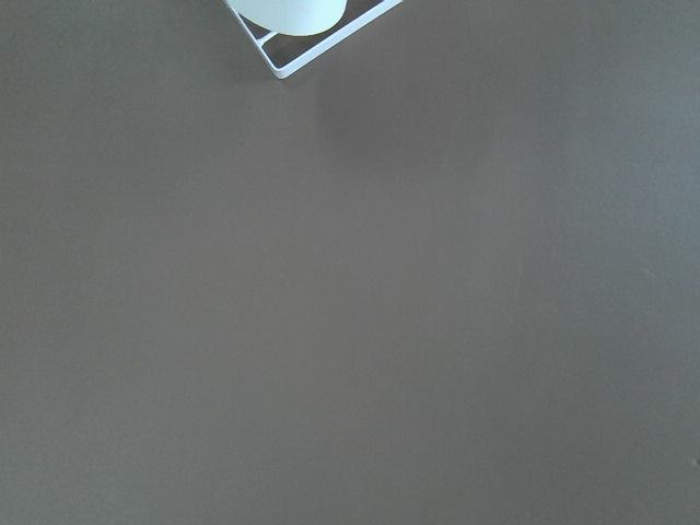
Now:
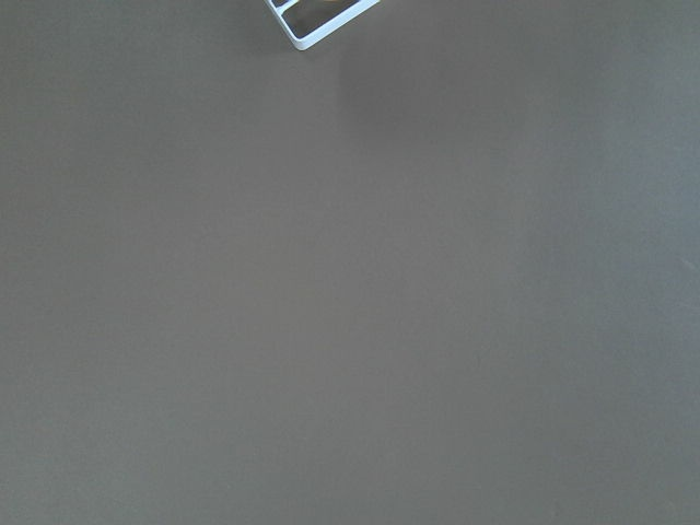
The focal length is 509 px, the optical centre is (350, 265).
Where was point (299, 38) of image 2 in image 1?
[278, 68]
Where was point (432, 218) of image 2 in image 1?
[407, 233]
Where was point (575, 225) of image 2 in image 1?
[542, 239]
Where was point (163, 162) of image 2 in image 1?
[151, 185]
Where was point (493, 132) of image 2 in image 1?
[462, 153]
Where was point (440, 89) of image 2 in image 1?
[411, 113]
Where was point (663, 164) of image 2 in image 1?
[622, 180]
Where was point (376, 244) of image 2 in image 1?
[354, 259]
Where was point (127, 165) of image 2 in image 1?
[117, 188]
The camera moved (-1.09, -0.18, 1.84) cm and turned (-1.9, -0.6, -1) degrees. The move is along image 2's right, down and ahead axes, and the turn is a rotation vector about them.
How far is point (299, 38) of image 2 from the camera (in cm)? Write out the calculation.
In image 1: (278, 68)
Lens distortion: small
Without the rotation = (278, 68) rotated by (1.9, 0.6, 1) degrees = (286, 47)
Shift in x = 286 - 299 = -13 px
Pixels from centre = 286 - 350 = -64 px
Depth = (focal length * move right - pixels from centre * move ahead) / shift = (509 * (-1.09) - (-64) * 1.84) / (-13) = (-554.81 - (-117.76)) / (-13) = -437.05 / (-13) = 33.6 cm
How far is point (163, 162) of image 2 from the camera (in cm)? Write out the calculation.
In image 1: (151, 185)
Lens distortion: small
Without the rotation = (151, 185) rotated by (1.9, 0.6, 1) degrees = (158, 165)
Shift in x = 158 - 163 = -5 px, too small to triangulate
Depth by eye ≈ 34.0 cm
